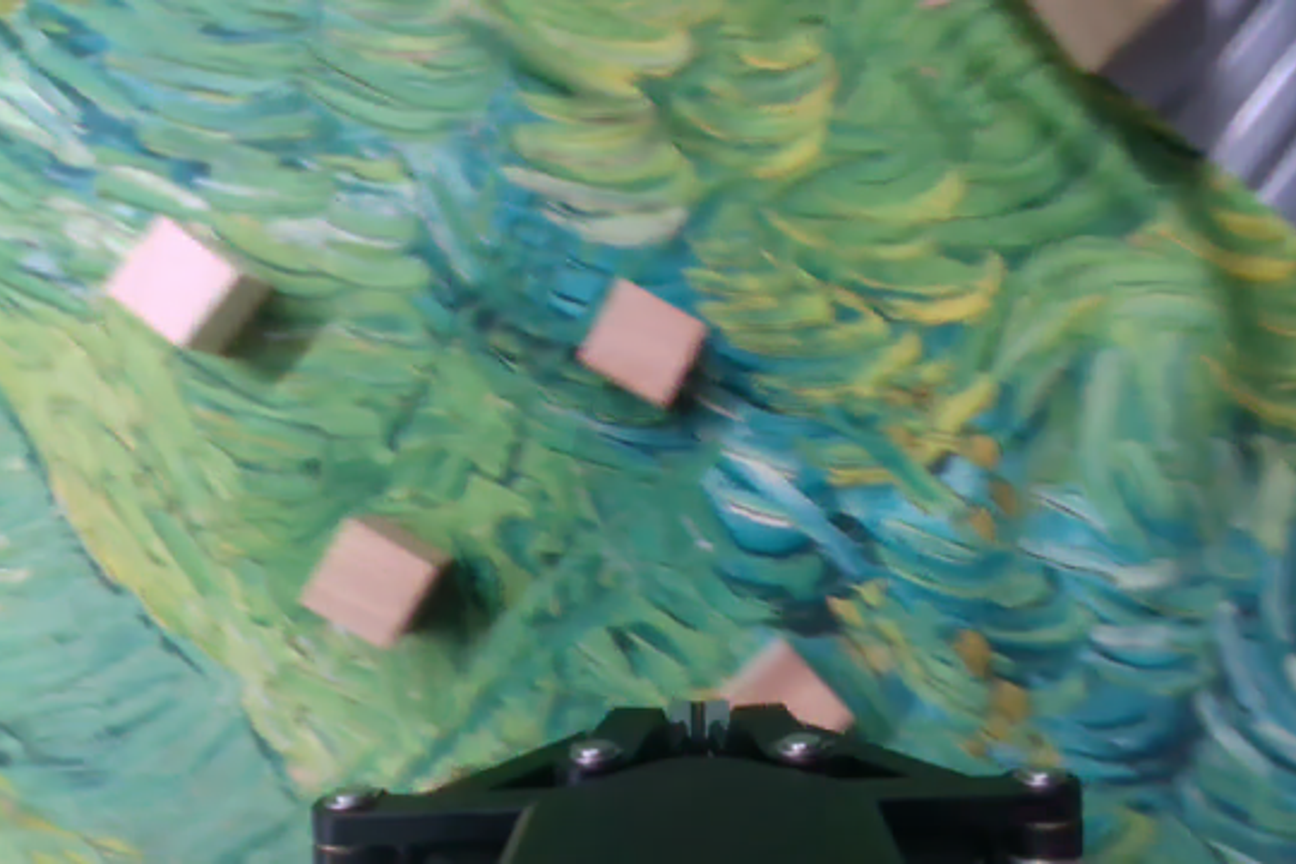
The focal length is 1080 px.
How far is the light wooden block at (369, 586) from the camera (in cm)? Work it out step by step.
True span ~ 3.3 cm
Edge pixels: (346, 628), (401, 532)
Apparent span = sqrt((401 - 346)**2 + (628 - 532)**2) = 111 px
Distance = focal length * true span / apparent span = 1080 * 3.3 / 111 = 32.1 cm
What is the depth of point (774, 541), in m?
0.367
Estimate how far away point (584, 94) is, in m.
0.370
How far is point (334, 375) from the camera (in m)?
0.363
